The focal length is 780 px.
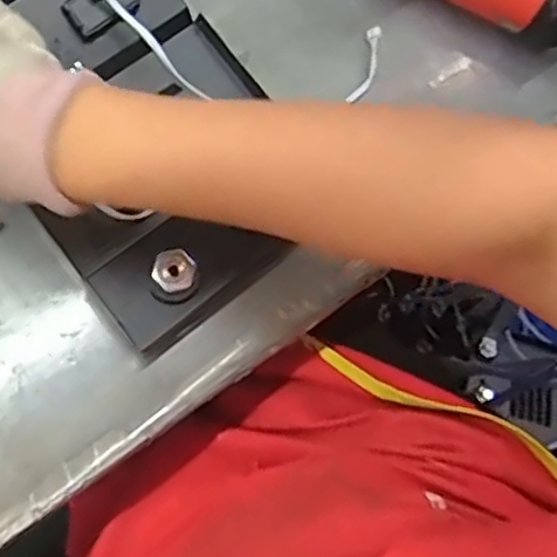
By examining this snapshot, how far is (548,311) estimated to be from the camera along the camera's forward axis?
0.36m

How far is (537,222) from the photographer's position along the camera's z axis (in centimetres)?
33.4

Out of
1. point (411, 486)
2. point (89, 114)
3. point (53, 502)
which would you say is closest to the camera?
point (89, 114)

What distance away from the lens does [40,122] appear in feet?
1.03

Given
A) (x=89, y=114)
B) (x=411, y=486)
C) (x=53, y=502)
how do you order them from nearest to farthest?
(x=89, y=114)
(x=53, y=502)
(x=411, y=486)

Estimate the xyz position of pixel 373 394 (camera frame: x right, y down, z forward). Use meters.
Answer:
(0.058, 0.072, 0.533)

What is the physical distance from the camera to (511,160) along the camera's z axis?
1.109 feet

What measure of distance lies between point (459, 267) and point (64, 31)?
24.9 centimetres

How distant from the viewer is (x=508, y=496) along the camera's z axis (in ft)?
1.69

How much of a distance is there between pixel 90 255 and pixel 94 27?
13.4 centimetres

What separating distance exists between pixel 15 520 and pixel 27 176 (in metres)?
0.18

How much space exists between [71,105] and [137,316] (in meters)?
0.14

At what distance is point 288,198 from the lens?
35.0 cm

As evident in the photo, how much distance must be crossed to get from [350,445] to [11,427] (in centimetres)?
22.1

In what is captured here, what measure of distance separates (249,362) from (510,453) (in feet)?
0.65

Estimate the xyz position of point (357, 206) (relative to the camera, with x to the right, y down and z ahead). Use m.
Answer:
(0.034, -0.033, 0.353)

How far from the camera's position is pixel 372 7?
1.656 feet

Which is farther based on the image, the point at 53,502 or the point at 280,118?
the point at 53,502

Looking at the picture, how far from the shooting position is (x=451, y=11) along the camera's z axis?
0.51m

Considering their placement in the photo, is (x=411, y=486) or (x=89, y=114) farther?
(x=411, y=486)

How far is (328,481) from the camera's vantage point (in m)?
0.50

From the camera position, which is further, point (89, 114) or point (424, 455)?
point (424, 455)

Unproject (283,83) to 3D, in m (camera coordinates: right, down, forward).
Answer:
(0.004, -0.120, 0.474)
